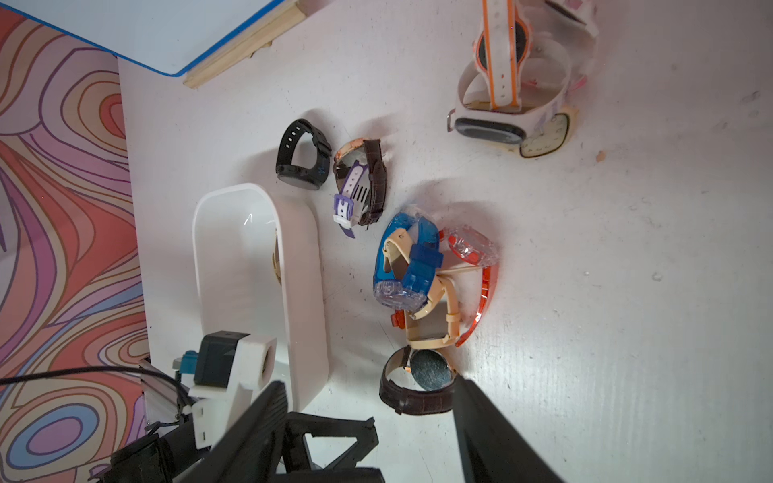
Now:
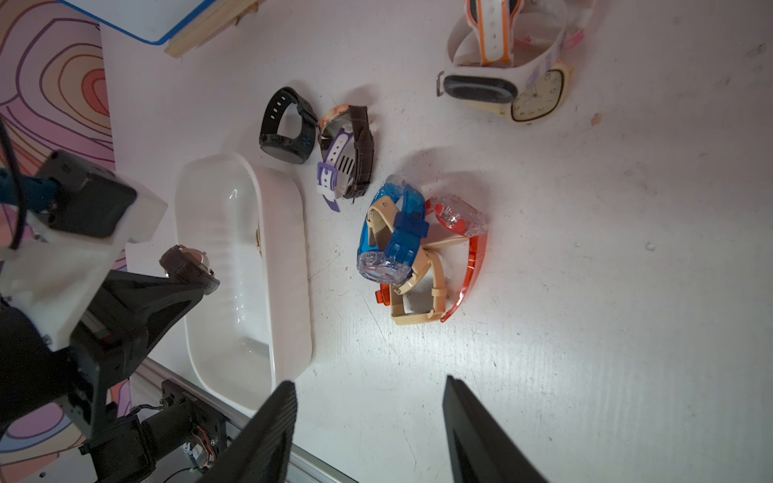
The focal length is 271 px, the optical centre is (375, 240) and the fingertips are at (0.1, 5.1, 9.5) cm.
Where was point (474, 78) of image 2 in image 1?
[484, 122]
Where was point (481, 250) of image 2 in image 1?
[494, 279]
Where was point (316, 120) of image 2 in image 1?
[330, 150]
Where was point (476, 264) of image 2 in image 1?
[489, 292]
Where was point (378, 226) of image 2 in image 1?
[394, 255]
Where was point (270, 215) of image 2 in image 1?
[288, 243]
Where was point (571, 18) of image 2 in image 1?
[574, 65]
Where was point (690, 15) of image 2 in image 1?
[687, 63]
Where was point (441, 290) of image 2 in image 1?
[455, 316]
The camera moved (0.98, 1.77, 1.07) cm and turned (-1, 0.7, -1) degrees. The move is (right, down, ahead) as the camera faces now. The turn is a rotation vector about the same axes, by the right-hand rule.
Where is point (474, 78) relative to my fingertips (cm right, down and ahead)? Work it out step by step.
Same point in image 1: (484, 122)
Lens distortion: small
Without the rotation = (484, 122) rotated by (1, -0.7, 1) degrees = (483, 119)
Shift in y = 119 − 78 = 41 px
Pixels from centre = 119 − 240 = -121 px
Depth = (focal length × move down − pixels from centre × move ahead) ÷ shift = (271 × 1.77 − (-121) × 1.07) ÷ 41 = (479.67 − (-129.47)) ÷ 41 = 609.14 ÷ 41 = 14.9 cm
Right of the camera ≈ 5.4 cm
Down from the camera ≈ -8.3 cm
From the fingertips = (right, down, depth) − fingertips = (5.4, -8.3, 14.9) − (0.1, 5.1, 9.5) = (5.3, -13.4, 5.4) cm
Between the fingers? no
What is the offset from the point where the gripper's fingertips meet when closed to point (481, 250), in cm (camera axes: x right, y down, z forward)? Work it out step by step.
Same point in image 1: (494, 279)
Lens distortion: small, but non-square pixels can throw off triangulation
Depth ≈ 20.3 cm
Right of the camera = (x − centre x) × depth ÷ focal length = (481 − 375) × 20.3 ÷ 271 = 7.9 cm
Down from the camera = (y − centre y) × depth ÷ focal length = (250 − 240) × 20.3 ÷ 271 = 0.7 cm
From the fingertips = (right, down, depth) − fingertips = (7.9, 0.7, 20.3) − (0.1, 5.1, 9.5) = (7.8, -4.4, 10.8) cm
Between the fingers? no
